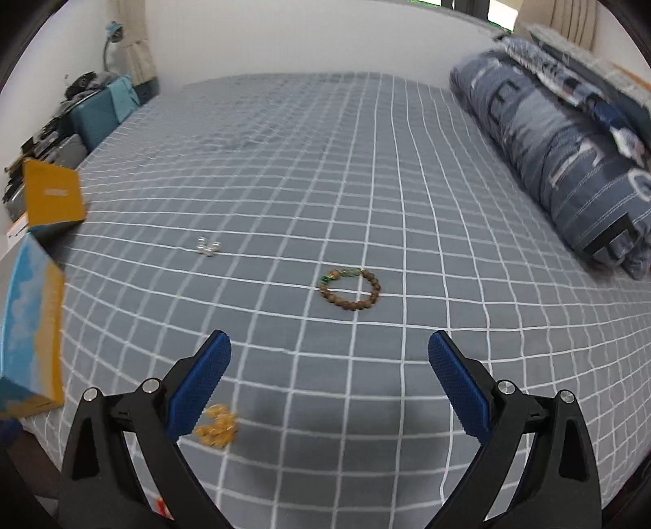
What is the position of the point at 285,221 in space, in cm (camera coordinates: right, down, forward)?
(-6.3, -6.0, 33.5)

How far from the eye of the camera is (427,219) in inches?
13.82

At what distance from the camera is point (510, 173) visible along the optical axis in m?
0.50

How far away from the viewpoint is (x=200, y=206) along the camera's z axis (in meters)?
0.36

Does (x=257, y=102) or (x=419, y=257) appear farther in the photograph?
(x=257, y=102)

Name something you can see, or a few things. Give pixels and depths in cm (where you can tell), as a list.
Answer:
- folded blue duvet [570,162]
- brown bead bracelet [350,289]
- yellow beads [215,427]: 16.9 cm

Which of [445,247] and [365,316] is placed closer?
[365,316]

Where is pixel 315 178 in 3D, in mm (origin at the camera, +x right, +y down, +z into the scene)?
(-28, -149, 414)

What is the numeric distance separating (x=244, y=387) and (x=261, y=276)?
4.84 inches

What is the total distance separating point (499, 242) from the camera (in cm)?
32.5

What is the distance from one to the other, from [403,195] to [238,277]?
28.5 cm

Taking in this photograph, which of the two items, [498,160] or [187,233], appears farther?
[498,160]

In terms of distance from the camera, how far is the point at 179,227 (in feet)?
1.06

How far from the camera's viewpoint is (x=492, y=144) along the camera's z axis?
58.8cm

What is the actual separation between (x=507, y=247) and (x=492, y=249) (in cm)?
3.5

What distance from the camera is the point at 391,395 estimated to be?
198mm

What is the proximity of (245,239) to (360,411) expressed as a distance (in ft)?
0.79

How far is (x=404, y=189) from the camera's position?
0.40m
